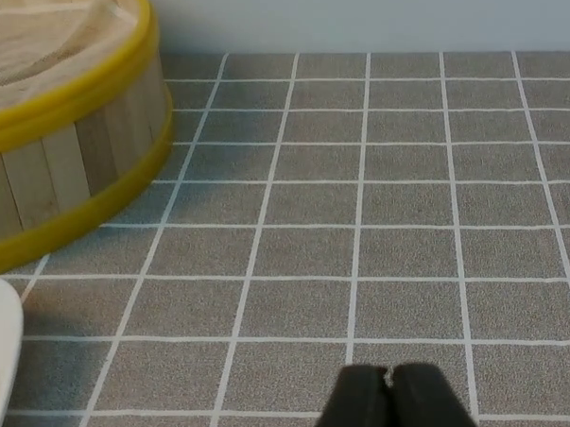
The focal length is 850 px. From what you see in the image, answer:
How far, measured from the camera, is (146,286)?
15.10 inches

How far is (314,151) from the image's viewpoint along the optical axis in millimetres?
465

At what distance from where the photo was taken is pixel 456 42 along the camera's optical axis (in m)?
0.549

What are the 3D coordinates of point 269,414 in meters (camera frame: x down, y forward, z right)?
(0.074, 0.319, -0.005)

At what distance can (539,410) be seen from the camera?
311 millimetres

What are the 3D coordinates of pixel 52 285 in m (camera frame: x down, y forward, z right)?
(0.032, 0.389, -0.103)

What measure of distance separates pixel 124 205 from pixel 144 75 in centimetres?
6.6

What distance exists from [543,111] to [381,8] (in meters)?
0.126

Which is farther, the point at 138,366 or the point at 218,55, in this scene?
the point at 218,55

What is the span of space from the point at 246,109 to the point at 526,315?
0.739 feet

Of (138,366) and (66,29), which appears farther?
(66,29)

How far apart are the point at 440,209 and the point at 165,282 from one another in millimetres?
136

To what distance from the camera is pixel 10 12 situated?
1.768 feet

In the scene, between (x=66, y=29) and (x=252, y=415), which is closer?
(x=252, y=415)

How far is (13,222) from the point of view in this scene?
0.389 meters

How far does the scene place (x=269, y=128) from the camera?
48.8cm

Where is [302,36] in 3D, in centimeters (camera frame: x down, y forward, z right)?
(-11.6, 55.6, 1.2)

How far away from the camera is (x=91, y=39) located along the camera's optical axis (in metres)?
0.487

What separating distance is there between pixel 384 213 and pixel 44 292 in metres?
0.160

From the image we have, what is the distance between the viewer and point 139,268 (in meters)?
0.395

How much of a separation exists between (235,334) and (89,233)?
10.5 centimetres
